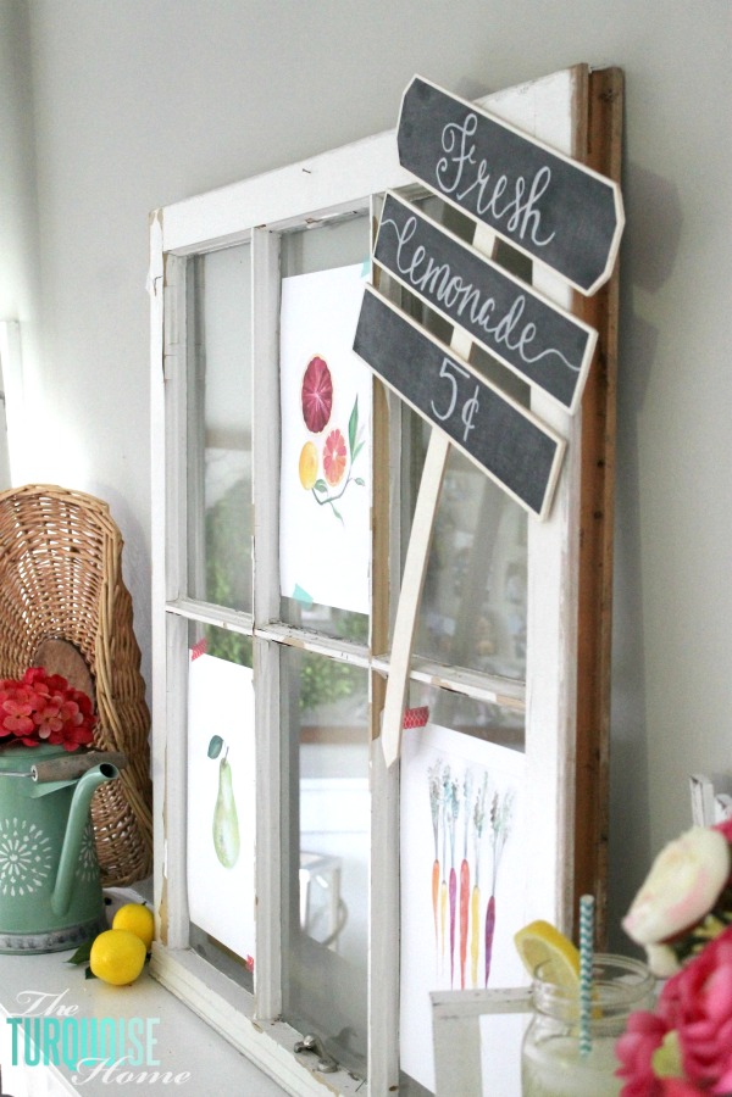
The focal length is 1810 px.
1. Which is closer to where the photo was taken from, the wooden stake post or the window glass at (325, 853)?
The wooden stake post
2. Which is closer to where the photo was taken from, the white paper print at (323, 441) or the chalkboard arrow sign at (461, 404)?
The chalkboard arrow sign
3. Which is closer to where the photo was taken from, the striped paper straw or pixel (448, 730)?
The striped paper straw
4. Which is closer to where the photo was taken from, pixel (681, 501) or pixel (300, 311)?
Pixel (681, 501)
5. What is the distance between the camera and the lemon slice? Round it.
4 feet
6. How far away from the viewer does pixel (567, 343) sit? Round it.
4 feet
7. Report the point-to-point distance between the white paper print at (323, 441) and the wooden stake post at (476, 306). Round it.
1 foot
